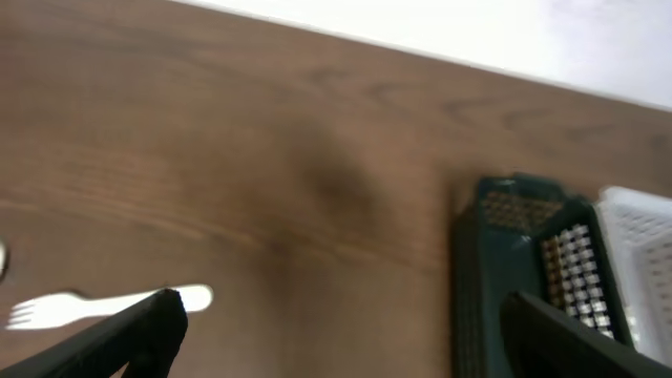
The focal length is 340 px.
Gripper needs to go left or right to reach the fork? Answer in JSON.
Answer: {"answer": "left"}
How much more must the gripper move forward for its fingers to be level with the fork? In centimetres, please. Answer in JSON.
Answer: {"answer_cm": 14.3}
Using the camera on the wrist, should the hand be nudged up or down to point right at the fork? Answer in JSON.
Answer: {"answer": "down"}
